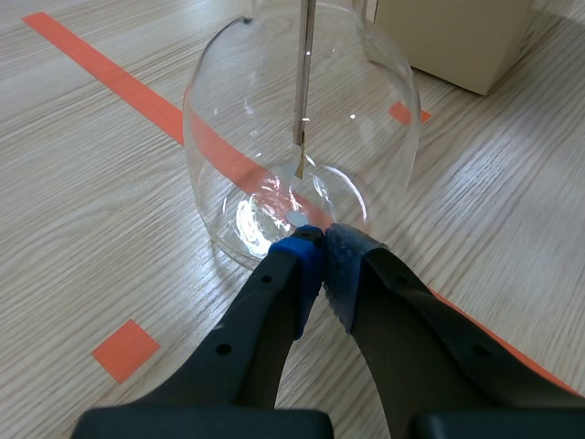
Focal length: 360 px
The spot at pixel x=129, y=247 is how far from the camera, in cm? No need to be exact. Return JSON. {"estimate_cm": 18}
The spot at pixel x=80, y=111 is how far from the camera, in cm? No need to be exact. Return JSON. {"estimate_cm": 24}
The spot at pixel x=19, y=115 is how far from the camera, in cm? No need to be exact. Return JSON. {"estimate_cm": 24}
